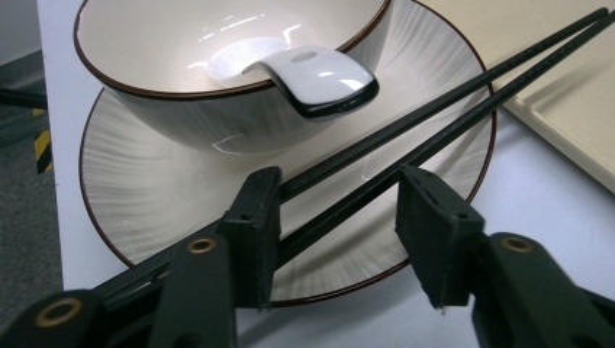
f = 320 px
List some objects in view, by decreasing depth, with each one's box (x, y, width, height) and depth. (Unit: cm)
- beige tray: [422, 0, 193, 191], 15.3 cm
- white plate: [80, 0, 415, 304], 14.4 cm
- white bowl: [75, 0, 317, 154], 13.8 cm
- black chopstick: [281, 9, 327, 194], 11.0 cm
- black chopstick: [278, 12, 337, 255], 10.4 cm
- white spoon: [242, 46, 138, 73], 6.3 cm

